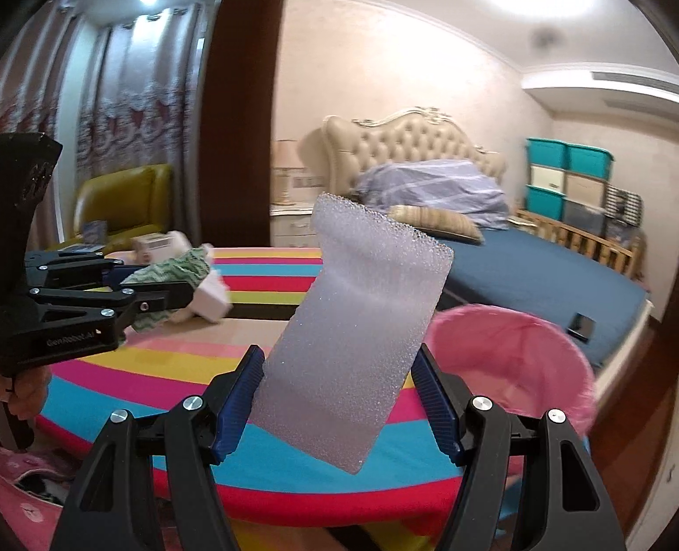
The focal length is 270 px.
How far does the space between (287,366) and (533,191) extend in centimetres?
370.0

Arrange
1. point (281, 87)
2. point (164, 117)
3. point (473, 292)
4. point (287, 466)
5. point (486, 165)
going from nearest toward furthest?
point (287, 466) → point (473, 292) → point (164, 117) → point (281, 87) → point (486, 165)

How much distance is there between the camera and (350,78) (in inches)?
73.06

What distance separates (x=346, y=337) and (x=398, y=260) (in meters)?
0.031

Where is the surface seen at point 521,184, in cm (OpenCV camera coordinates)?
(231.4, -118.4, 274.4)

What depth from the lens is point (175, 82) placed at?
1.320m

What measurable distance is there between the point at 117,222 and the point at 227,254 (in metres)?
1.399

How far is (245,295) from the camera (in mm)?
432

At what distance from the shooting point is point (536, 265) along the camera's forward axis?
109.2 cm

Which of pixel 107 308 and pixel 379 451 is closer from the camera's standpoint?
pixel 107 308

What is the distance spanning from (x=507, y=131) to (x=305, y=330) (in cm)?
357.1

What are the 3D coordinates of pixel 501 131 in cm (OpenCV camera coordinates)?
(188.8, -169.9, 243.1)

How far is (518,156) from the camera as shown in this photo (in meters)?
2.608

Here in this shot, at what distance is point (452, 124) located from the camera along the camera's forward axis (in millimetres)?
2162

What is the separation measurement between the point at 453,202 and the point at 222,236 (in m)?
1.562

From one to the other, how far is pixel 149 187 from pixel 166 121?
1.836ft

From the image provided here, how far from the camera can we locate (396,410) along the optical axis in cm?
23.0

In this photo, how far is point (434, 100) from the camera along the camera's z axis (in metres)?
2.109

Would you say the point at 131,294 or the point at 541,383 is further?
the point at 541,383

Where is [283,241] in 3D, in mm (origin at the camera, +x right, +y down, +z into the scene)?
(-381, -228, 1800)

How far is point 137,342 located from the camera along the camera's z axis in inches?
11.08

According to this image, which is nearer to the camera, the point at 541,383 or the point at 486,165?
the point at 541,383

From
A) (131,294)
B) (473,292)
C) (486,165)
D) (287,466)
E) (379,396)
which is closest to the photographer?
(379,396)
